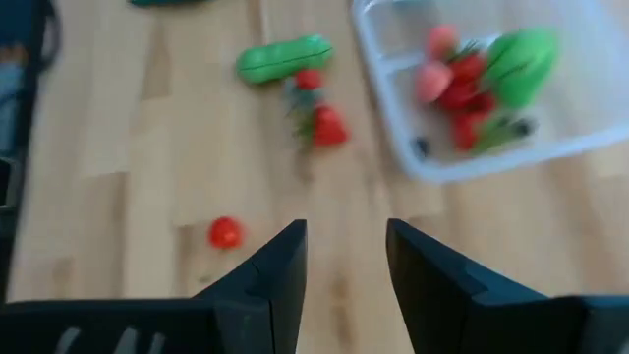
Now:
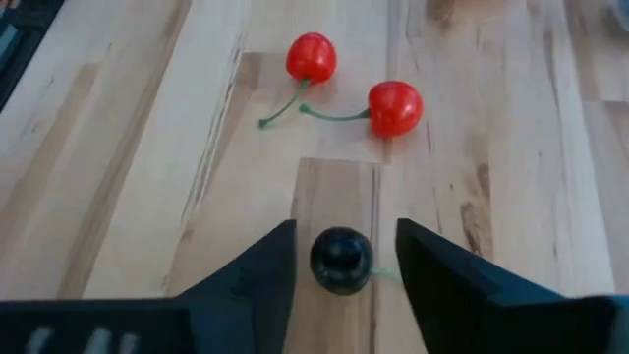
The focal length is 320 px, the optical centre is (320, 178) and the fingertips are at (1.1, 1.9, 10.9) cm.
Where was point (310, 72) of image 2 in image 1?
[225, 245]
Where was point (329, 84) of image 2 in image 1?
[240, 244]
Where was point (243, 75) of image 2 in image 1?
[181, 244]
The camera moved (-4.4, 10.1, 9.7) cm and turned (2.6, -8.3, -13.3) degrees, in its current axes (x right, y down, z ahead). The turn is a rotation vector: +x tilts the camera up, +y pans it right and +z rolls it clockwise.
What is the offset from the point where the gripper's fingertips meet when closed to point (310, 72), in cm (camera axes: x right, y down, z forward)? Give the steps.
In image 1: (225, 245)
Lens distortion: small
With the camera's turn undone = (225, 245) rotated by (-2.6, 8.3, 13.3) degrees = (259, 240)
Parallax in y = 240 - 72 = 168 px
Pixels from centre = 240 - 178 = 62 px
Depth = (focal length * move down - pixels from centre * move ahead) / parallax = (320 * 10.1 - 62 * 9.7) / 168 = (3232 - 601.4) / 168 = 2630.6 / 168 = 15.7 cm
Right of the camera = (x - centre x) * depth / focal length = (310 - 320) * 15.7 / 320 = -0.5 cm
Down from the camera = (y - centre y) * depth / focal length = (72 - 178) * 15.7 / 320 = -5.2 cm
Offset = (right, down, depth) - fingertips = (-0.5, -5.2, 15.7) - (1.1, 1.9, 10.9) = (-1.6, -7.1, 4.8) cm
Between the fingers? no
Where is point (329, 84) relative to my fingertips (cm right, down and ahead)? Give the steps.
In image 1: (240, 244)
Lens distortion: small
With the camera's turn undone = (240, 244) rotated by (-2.6, 8.3, 13.3) degrees = (273, 242)
Parallax in y = 242 - 84 = 158 px
Pixels from centre = 242 - 178 = 64 px
Depth = (focal length * move down - pixels from centre * move ahead) / parallax = (320 * 10.1 - 64 * 9.7) / 158 = (3232 - 620.8) / 158 = 2611.2 / 158 = 16.5 cm
Right of the camera = (x - centre x) * depth / focal length = (329 - 320) * 16.5 / 320 = 0.5 cm
Down from the camera = (y - centre y) * depth / focal length = (84 - 178) * 16.5 / 320 = -4.8 cm
Offset = (right, down, depth) - fingertips = (0.5, -4.8, 16.5) - (1.1, 1.9, 10.9) = (-0.6, -6.7, 5.6) cm
Between the fingers? no
